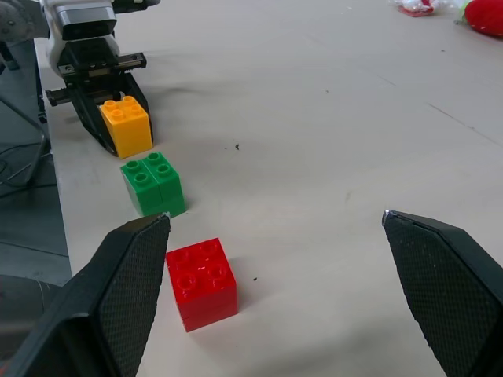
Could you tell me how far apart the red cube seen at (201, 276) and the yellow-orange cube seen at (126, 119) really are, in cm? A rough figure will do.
16 cm
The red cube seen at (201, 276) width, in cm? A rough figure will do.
3 cm
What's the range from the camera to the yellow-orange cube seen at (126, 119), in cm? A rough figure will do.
25 cm
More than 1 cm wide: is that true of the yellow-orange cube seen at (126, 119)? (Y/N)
Y
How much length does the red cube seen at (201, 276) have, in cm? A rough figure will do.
4 cm
